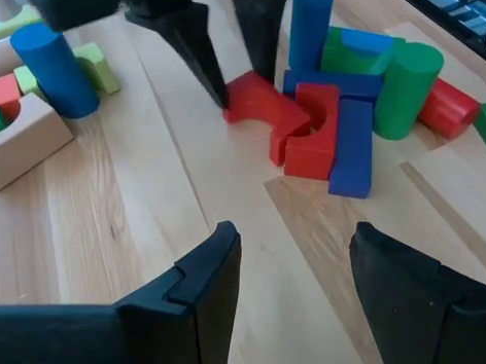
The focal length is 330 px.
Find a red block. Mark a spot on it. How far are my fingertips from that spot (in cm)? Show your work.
Where the fingertips would meet: at (294, 240), depth ≈ 11.0 cm
Red block: at (312, 148), depth ≈ 19.8 cm
Forward = object depth - fingertip depth = 19.8 - 11.0 = 8.8 cm
Right of the fingertips ≈ 1.9 cm
Down from the fingertips ≈ -3.9 cm
Distance = √(forward² + right² + down²) = √(8.8² + 1.9² + (-3.9)²) = 9.8 cm
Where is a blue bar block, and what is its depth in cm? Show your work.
Pixel: (41, 48)
Opposite edges: (38, 82), (74, 58)
Apparent size = √((74 - 38)² + (82 - 58)²) = 43 px
Actual size ≈ 2.9 cm
Distance = focal length · actual size / apparent size = 330 · 2.9 / 43 = 22.3 cm
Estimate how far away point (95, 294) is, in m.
0.180
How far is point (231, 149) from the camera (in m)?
0.236
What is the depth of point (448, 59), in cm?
29.0
